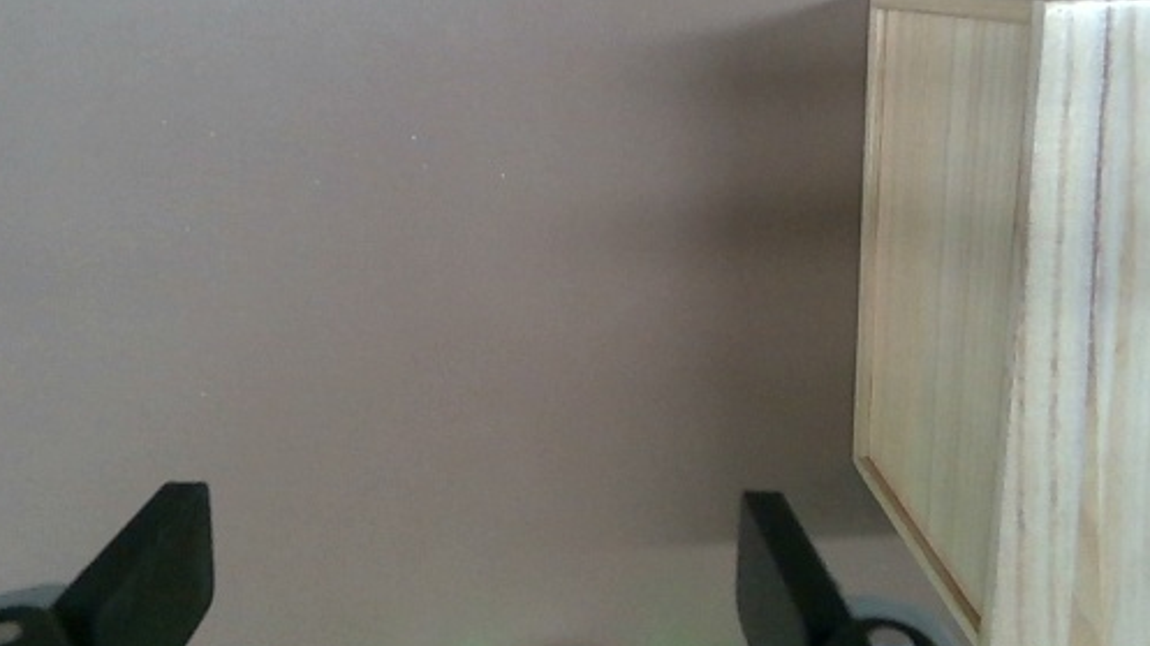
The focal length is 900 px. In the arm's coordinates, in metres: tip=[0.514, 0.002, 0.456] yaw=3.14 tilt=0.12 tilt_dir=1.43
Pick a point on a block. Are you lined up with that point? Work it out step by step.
Block: pixel (1063, 366)
Where the gripper would land: (528, 155)
Gap right in the image: about 0.258 m
Gap up in the image: about -0.074 m
Image right, in the arm's axes = (cos(yaw), sin(yaw)) = (cos(3.14), sin(3.14)) = (-1.000, 0.002)
Image up, in the arm's axes = (-sin(yaw), cos(yaw)) = (-0.002, -1.000)
Move = gap right * image right + gap up * image up = 0.258 * (-1.000, 0.002) + (-0.074) * (-0.002, -1.000) = (-0.258, 0.075) m
New position = tip + move = (0.514, 0.002) + (-0.258, 0.075) = (0.256, 0.077) m
Length of the move = sqrt((-0.258)^2 + 0.075^2) = 0.269 m
Lined up (within 0.02 m)? 0.269 >= 0.02, so no
